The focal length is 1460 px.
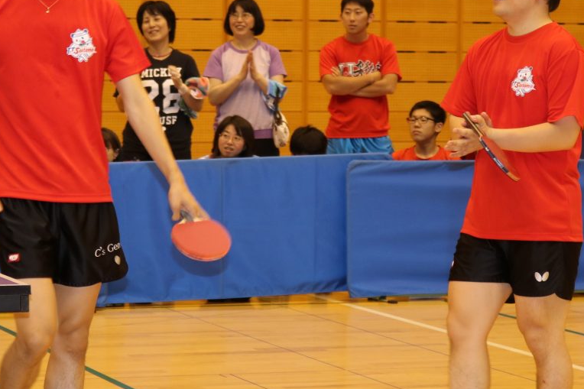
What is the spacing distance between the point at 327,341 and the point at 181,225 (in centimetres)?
370

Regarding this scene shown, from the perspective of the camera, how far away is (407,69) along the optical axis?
17.2 meters

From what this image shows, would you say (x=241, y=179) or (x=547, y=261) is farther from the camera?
(x=241, y=179)

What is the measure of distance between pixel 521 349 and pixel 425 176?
78.2 inches

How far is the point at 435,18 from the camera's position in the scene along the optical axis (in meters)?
17.2

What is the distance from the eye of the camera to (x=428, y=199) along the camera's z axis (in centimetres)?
947

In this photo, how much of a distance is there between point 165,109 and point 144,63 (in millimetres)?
4682

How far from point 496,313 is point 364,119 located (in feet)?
17.5

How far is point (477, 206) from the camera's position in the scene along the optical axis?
16.0ft

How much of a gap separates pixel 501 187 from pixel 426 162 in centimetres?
453

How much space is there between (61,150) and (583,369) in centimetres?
371

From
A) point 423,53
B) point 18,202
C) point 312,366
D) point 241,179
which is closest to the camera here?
point 18,202

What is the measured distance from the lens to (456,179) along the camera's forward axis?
31.2 feet

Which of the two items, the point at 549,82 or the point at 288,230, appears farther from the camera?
the point at 288,230

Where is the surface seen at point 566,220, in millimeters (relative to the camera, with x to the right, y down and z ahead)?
(895, 84, 4803)

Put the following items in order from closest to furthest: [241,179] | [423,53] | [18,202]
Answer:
[18,202]
[241,179]
[423,53]

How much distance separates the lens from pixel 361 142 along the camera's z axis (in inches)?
397

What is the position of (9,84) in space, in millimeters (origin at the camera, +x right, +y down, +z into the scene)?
(-819, -319, 4186)

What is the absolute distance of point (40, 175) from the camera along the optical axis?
13.7 ft

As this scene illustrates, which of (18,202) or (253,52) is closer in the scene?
(18,202)

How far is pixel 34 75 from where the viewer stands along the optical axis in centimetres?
417

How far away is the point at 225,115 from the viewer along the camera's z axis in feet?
31.8

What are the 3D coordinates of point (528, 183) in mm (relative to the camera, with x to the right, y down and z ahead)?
(771, -38, 4797)
